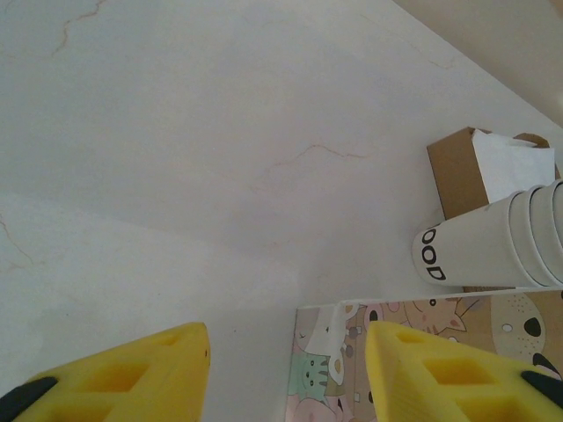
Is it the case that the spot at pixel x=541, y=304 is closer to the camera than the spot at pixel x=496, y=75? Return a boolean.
True
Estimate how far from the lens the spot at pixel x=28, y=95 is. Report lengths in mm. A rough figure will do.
227
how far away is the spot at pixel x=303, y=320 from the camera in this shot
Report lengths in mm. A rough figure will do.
273
